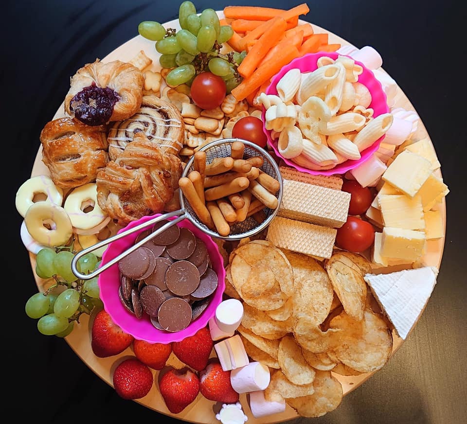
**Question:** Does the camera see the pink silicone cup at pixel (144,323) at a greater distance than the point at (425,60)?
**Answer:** nope

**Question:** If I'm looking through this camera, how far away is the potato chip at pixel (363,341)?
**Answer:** 18.2 inches

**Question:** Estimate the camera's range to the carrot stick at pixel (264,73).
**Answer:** 19.7 inches

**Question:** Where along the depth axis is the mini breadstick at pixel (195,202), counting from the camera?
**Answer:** 17.4 inches

